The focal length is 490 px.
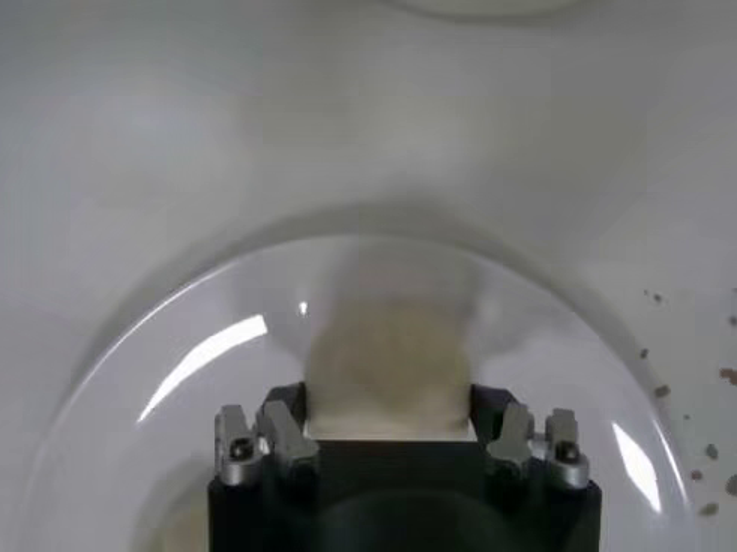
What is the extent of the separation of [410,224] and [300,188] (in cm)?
6.4

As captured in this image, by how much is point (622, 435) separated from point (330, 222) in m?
0.19

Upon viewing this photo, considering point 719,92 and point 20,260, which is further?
point 719,92

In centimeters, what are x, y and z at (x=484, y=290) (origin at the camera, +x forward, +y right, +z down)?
(25.9, 6.1, 0.7)

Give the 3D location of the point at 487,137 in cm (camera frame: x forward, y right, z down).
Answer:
(28.0, 6.7, -7.9)

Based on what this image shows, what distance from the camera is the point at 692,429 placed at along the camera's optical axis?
0.27m

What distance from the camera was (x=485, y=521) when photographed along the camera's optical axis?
0.12 metres

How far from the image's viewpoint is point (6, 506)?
0.25 meters

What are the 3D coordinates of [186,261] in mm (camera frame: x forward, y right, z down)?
(265, -98, -8)

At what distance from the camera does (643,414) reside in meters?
0.26

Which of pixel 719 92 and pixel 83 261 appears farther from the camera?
pixel 719 92

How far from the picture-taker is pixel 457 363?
0.854 ft

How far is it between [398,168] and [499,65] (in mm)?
86

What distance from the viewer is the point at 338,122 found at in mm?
276

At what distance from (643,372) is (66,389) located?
1.021ft

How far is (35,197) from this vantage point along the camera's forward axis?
0.26 m

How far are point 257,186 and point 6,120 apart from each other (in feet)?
0.47

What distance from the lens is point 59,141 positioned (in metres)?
0.27

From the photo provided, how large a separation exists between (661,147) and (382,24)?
6.97 inches

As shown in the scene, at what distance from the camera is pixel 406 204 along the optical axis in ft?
0.90
